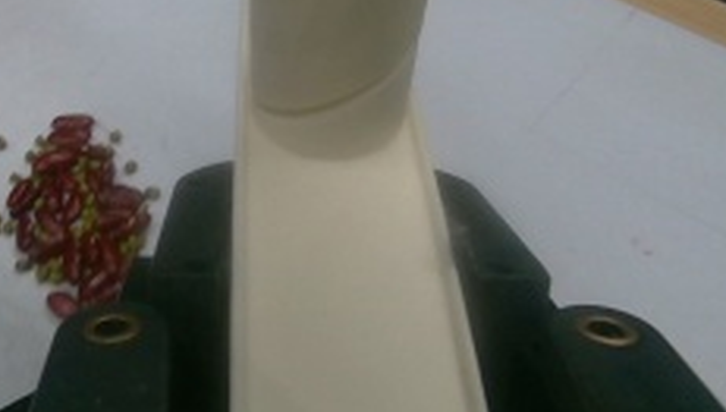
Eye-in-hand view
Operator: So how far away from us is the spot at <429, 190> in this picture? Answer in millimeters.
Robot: about 96mm
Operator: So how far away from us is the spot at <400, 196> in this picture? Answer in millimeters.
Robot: about 95mm
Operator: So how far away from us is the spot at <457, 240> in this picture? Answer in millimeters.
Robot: about 91mm
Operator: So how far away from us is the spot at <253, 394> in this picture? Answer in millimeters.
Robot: about 74mm
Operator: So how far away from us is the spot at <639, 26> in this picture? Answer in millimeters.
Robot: about 408mm
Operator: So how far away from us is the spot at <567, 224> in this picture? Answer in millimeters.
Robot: about 288mm
